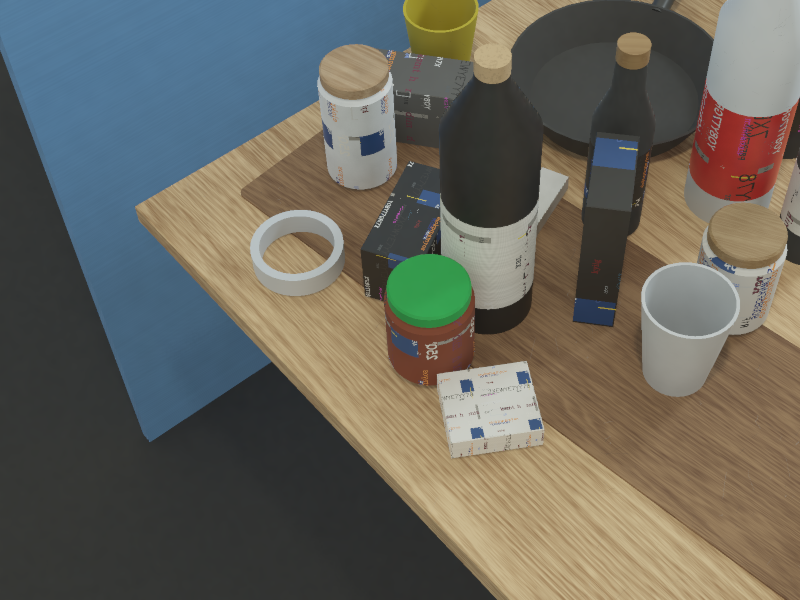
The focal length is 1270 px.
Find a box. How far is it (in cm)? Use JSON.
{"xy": [605, 228], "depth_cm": 111.1}
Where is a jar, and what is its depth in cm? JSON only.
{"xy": [358, 116], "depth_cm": 125.4}
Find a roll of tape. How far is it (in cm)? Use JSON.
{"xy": [289, 226], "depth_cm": 130.2}
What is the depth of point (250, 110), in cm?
170.9
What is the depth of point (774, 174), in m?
1.253
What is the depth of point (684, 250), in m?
1.279
